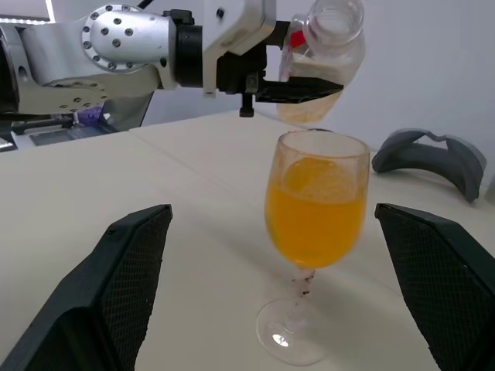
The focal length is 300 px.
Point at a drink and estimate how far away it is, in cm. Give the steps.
Pixel: (317, 201)
Edges: (265, 207), (362, 219)
Size in the image = √((362 − 265)² + (219 − 207)²) = 98 px
True size ≈ 6.2 cm
Depth = focal length × true size ÷ size in the image = 300 × 6.2 ÷ 98 = 19.0 cm
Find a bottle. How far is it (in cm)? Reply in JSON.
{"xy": [323, 44], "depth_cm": 21.7}
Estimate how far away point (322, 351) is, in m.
0.247
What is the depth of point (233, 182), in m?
0.500
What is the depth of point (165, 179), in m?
0.496
